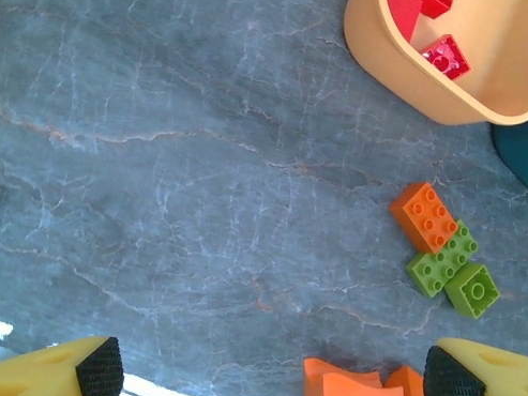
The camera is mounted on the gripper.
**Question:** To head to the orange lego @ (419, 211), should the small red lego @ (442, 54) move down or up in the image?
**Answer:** down

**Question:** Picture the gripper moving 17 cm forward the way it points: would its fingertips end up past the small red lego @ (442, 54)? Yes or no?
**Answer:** no

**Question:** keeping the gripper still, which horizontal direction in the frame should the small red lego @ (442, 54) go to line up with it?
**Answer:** left

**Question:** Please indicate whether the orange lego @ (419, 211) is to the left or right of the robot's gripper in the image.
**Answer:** right

